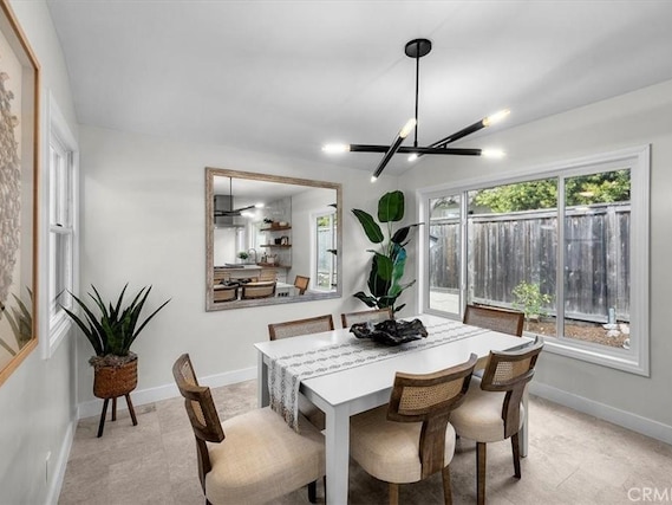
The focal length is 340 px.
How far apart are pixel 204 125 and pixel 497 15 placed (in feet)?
7.76

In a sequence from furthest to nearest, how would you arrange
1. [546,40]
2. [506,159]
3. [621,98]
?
1. [506,159]
2. [621,98]
3. [546,40]

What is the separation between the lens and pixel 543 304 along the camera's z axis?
128 inches

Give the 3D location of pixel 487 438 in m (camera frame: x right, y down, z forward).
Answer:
(0.81, 0.99, 1.79)

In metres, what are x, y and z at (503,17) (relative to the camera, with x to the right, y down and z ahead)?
(0.94, -1.31, 1.87)

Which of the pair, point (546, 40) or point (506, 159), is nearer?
point (546, 40)

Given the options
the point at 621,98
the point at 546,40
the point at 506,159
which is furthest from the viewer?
the point at 506,159

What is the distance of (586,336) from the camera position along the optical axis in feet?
9.70

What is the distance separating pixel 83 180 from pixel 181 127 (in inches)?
34.8

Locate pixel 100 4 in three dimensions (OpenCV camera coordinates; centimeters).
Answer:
(-120, -127, 174)

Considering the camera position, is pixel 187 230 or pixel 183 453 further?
pixel 187 230

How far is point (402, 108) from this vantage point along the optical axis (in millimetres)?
2923

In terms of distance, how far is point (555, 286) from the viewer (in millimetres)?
3149

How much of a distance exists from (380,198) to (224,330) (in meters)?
2.46

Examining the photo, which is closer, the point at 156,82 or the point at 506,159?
the point at 156,82

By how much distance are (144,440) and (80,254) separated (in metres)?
1.51

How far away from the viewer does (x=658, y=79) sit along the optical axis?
2.37 meters

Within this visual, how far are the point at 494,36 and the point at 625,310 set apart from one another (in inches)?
94.1

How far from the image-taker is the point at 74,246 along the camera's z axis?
262 centimetres

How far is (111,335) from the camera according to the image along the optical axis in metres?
2.48

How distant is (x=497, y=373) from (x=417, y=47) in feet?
6.41

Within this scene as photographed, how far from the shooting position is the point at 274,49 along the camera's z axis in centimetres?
211

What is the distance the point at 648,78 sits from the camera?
2370 millimetres
